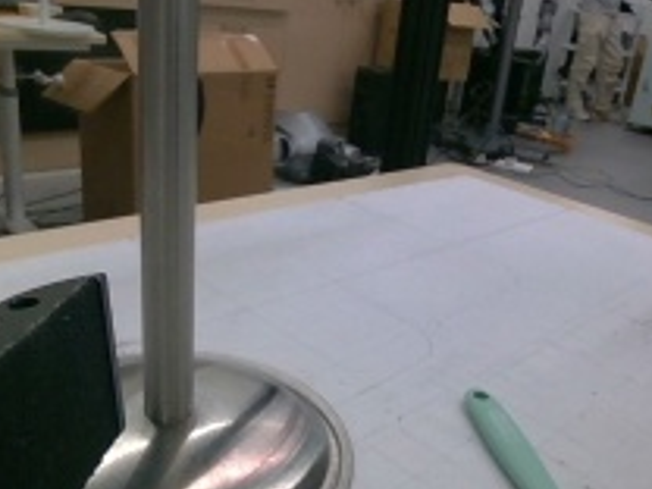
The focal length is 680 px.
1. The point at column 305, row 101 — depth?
350.8 cm, roughly.
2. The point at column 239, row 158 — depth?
220.4 cm, roughly.
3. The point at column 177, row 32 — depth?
22.2 cm, roughly.
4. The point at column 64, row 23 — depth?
165.4 cm, roughly.
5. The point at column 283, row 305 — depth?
41.1 cm, roughly.
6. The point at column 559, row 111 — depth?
495.2 cm, roughly.
